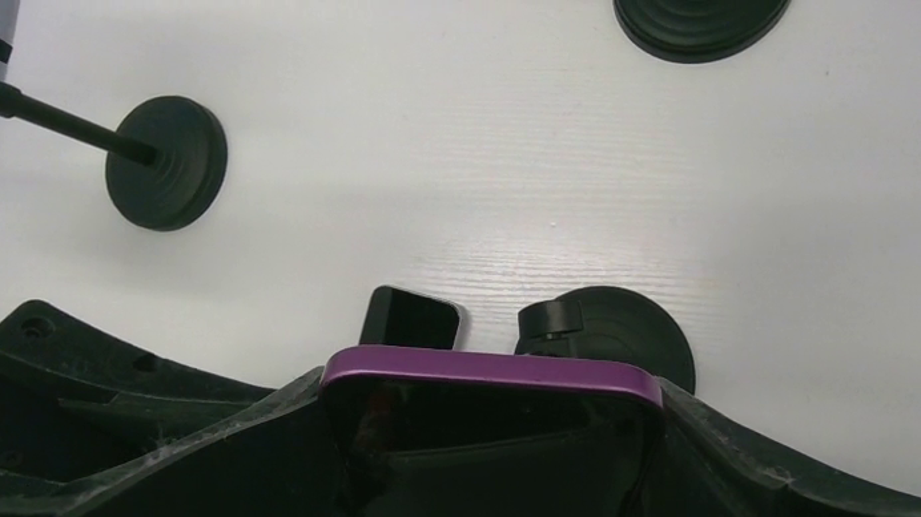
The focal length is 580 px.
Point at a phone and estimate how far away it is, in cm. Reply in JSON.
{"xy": [495, 444], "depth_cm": 12.0}
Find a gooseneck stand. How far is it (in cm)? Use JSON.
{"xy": [167, 146], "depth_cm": 45.7}
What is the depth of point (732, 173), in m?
0.353
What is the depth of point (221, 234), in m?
0.455
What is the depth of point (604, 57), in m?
0.382
